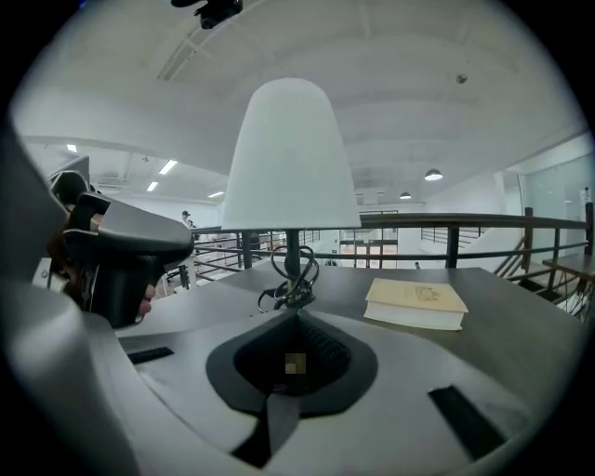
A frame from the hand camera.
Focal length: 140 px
* **nearer item, the spot at pixel [289, 125] vs the thin cream book at [415, 302]:** the spot at pixel [289, 125]
* **nearer item, the spot at pixel [253, 157] vs the spot at pixel [191, 267]:** the spot at pixel [253, 157]
* **nearer item, the spot at pixel [280, 198] vs the spot at pixel [416, 174]:** the spot at pixel [280, 198]
* **nearer item, the spot at pixel [251, 225] vs the spot at pixel [340, 288]:** the spot at pixel [251, 225]
* **the thin cream book at [415, 302] to the spot at pixel [416, 174] dist:** 643.9cm
